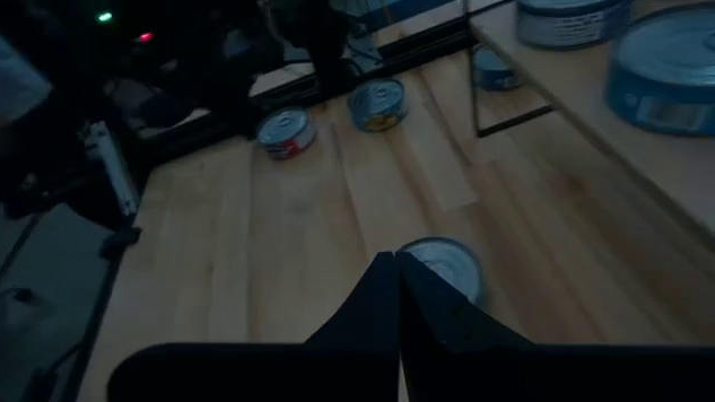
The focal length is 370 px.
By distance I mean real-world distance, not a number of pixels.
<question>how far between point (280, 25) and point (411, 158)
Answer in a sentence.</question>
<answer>In the real scene, point (280, 25) and point (411, 158) are separated by 10.7 inches, point to point.</answer>
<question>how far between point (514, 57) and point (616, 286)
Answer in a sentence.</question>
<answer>In the real scene, point (514, 57) and point (616, 286) are separated by 8.1 inches, point to point.</answer>
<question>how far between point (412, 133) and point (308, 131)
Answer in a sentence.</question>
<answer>In the real scene, point (412, 133) and point (308, 131) are separated by 6.1 inches, point to point.</answer>
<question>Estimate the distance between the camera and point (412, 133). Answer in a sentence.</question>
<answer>The distance between the lens and point (412, 133) is 19.6 inches.</answer>
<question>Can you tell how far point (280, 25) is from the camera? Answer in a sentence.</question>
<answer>The range from the camera to point (280, 25) is 20.6 inches.</answer>
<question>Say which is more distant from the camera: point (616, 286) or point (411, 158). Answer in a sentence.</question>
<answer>Depth comparison of point (616, 286) and point (411, 158): the farther is point (411, 158).</answer>
